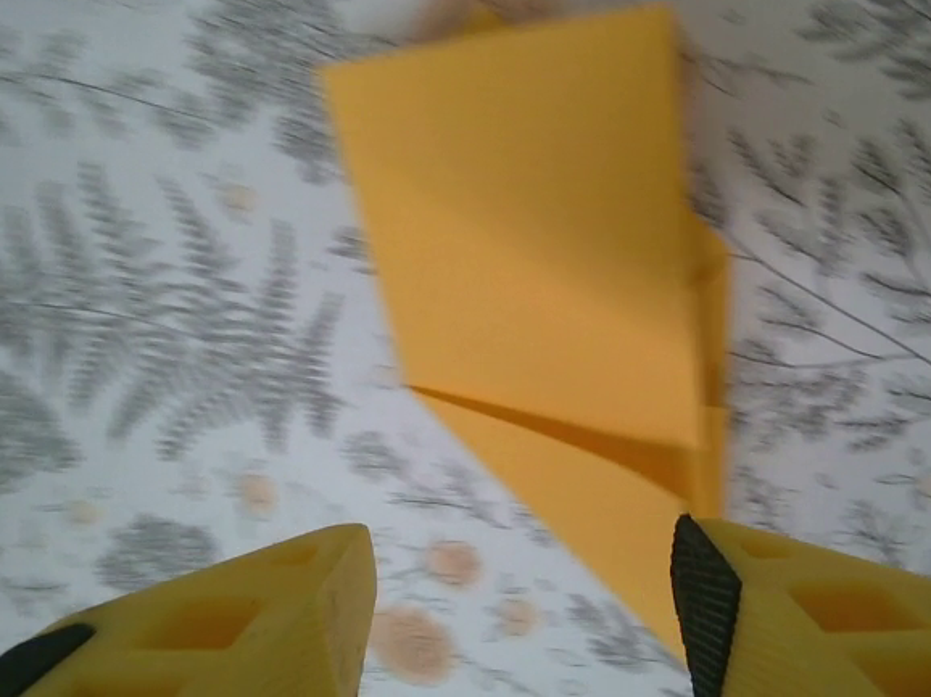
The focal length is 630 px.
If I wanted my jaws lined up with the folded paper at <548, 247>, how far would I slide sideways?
With respect to the gripper tips, the lateral displacement of the folded paper at <548, 247> is 0.006 m to the right.

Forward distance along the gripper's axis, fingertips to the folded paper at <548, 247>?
The approach-axis offset between the TCP and the folded paper at <548, 247> is 0.075 m.

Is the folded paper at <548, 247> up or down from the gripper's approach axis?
For pointing at the folded paper at <548, 247>, the required vertical shift in the tool frame is up.

